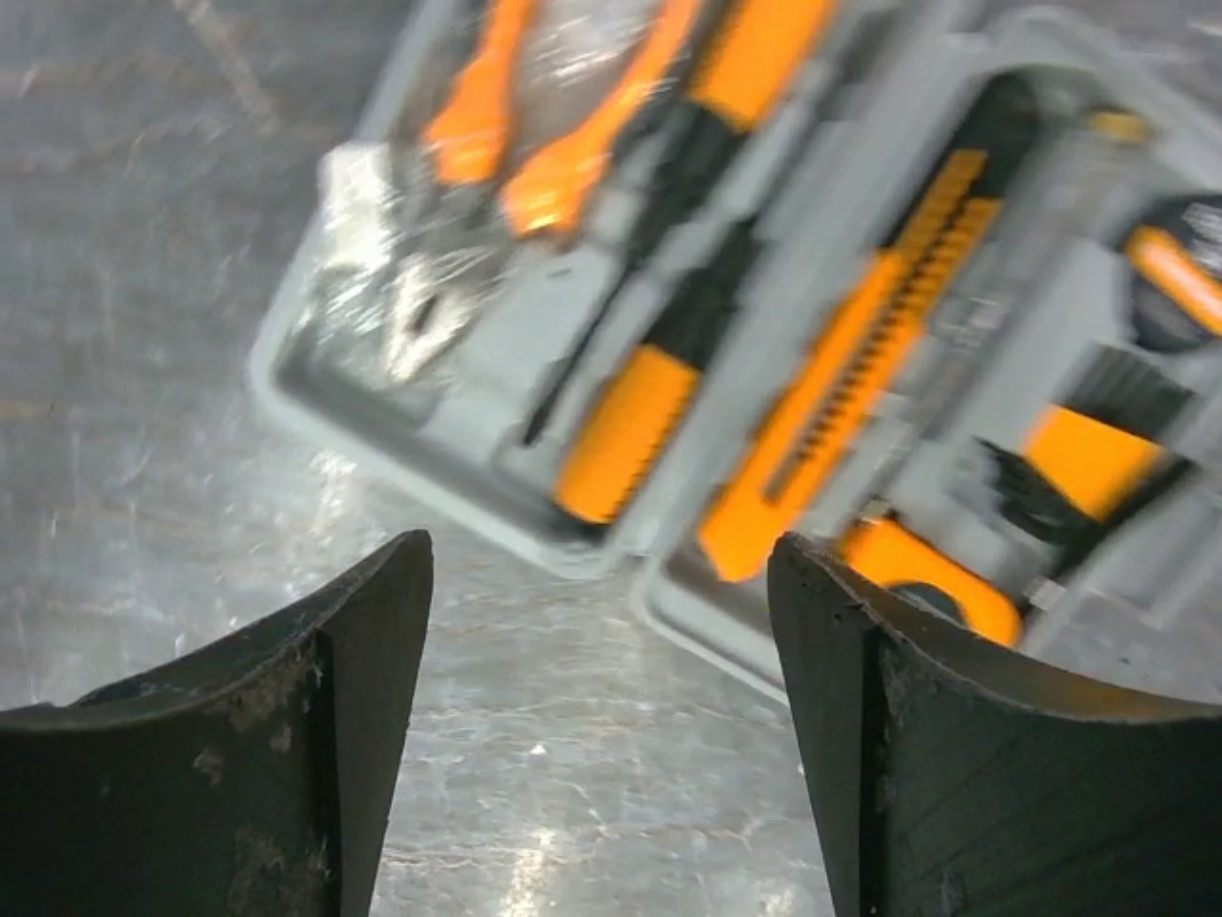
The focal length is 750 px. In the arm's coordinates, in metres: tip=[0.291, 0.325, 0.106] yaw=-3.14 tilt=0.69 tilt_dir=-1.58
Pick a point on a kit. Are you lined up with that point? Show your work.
Kit: at (766, 325)
Going straight down, the gripper lands at: (596, 476)
Offset right in the picture ≈ 0.048 m
Offset up in the picture ≈ 0.043 m
Picture right, in the arm's axes = (cos(yaw), sin(yaw)) = (cos(-3.14), sin(-3.14)) = (-1.000, -0.002)
Picture up, in the arm's axes = (-sin(yaw), cos(yaw)) = (0.002, -1.000)
Move = offset right × picture right + offset up × picture up = 0.048 × (-1.000, -0.002) + 0.043 × (0.002, -1.000) = (-0.048, -0.043) m
New position = tip + move = (0.291, 0.325) + (-0.048, -0.043) = (0.243, 0.282) m
Length of the move = √((-0.048)² + (-0.043)²) = 0.064 m
Lined up (within 0.02 m)? 0.064 ≥ 0.02, so no
